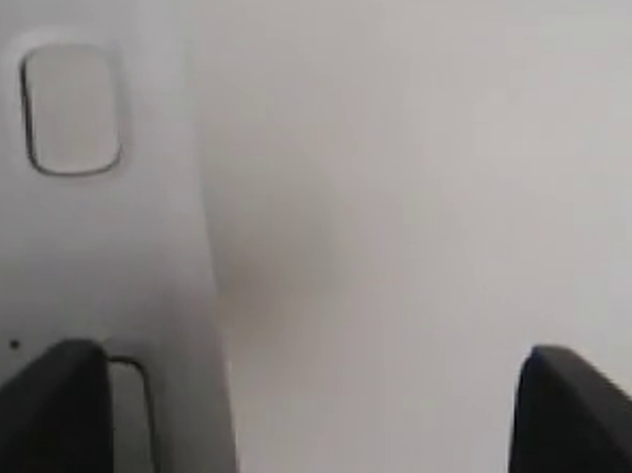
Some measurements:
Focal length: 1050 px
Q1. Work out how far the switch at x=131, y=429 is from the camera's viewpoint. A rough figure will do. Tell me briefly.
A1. I'd say 13 centimetres.

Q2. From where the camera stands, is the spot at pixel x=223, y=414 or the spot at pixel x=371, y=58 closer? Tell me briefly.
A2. the spot at pixel x=223, y=414

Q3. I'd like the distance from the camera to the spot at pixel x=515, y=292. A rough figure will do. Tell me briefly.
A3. 17 centimetres or so.

